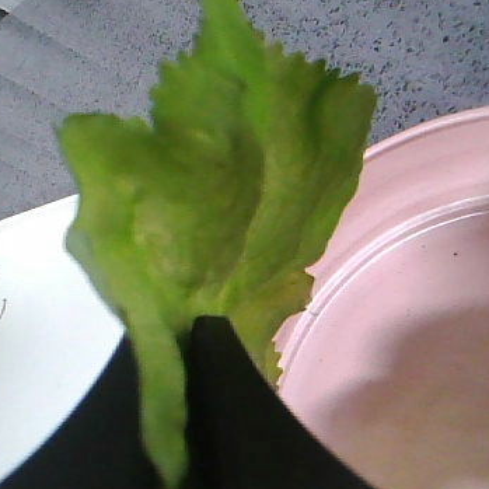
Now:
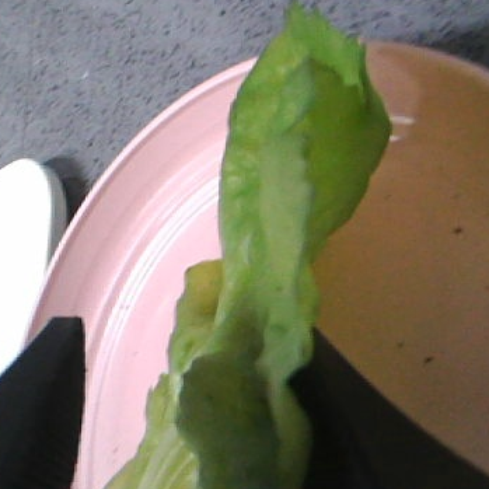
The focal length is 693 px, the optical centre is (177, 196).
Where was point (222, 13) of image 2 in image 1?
[445, 39]
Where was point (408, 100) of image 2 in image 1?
out of view
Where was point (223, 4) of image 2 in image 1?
[447, 30]
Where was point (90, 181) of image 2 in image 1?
hidden
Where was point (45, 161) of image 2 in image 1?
hidden
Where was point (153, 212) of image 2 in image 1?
[362, 229]
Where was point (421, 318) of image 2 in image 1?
out of view
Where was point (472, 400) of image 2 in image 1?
out of view
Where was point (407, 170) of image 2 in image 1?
out of view
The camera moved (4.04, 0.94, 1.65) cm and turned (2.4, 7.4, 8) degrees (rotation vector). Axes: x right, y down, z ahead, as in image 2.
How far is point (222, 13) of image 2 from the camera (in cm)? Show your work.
In image 1: (445, 39)
Lens distortion: small
With the camera's turn undone = (445, 39) rotated by (-2.4, -7.4, -8) degrees = (324, 47)
Parallax in x = 324 - 222 = 102 px
Pixels from centre = 324 - 177 = 147 px
Depth = (focal length * move right - pixels from centre * move ahead) / parallax = (693 * 4.04 - 147 * 1.65) / 102 = (2799.72 - 242.55) / 102 = 2557.17 / 102 = 25.1 cm
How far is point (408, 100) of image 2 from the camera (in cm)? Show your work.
In image 1: out of view, so can't triangulate
Depth: about 15.9 cm
